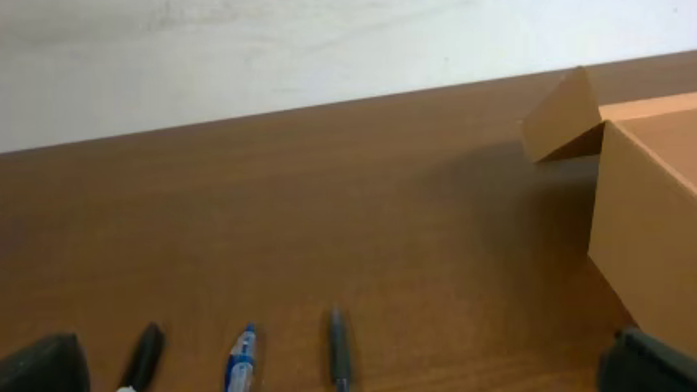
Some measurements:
Query: Want the blue pen seen at (241, 356) farther from the image centre? Push it from which side, left or right?
Result: right
Query: Is the horizontal gap from the black-capped white marker seen at (150, 343) to the left edge bigger than half the image width?
Result: no
